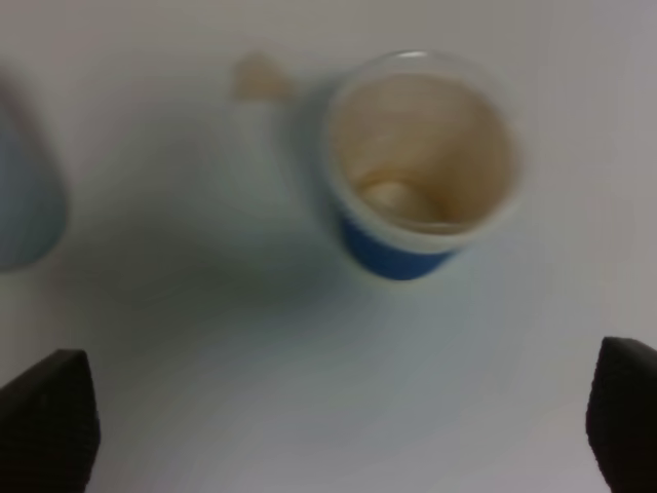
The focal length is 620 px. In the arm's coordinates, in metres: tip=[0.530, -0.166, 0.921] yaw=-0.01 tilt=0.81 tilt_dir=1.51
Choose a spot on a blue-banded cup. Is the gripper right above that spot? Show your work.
Blue-banded cup: pixel (395, 253)
Spot straight below the gripper: (318, 476)
Offset right in the picture ≈ 0.030 m
Offset up in the picture ≈ 0.081 m
Picture right, in the arm's axes = (cos(yaw), sin(yaw)) = (cos(-0.01), sin(-0.01)) = (1.000, -0.010)
Picture up, in the arm's axes = (-sin(yaw), cos(yaw)) = (0.010, 1.000)
Move = offset right * picture right + offset up * picture up = 0.030 * (1.000, -0.010) + 0.081 * (0.010, 1.000) = (0.031, 0.081) m
Target = tip + move = (0.530, -0.166) + (0.031, 0.081) = (0.561, -0.085) m
Length of the move = sqrt(0.031^2 + 0.081^2) = 0.087 m
Lined up (within 0.02 m)? 0.087 >= 0.02, so no
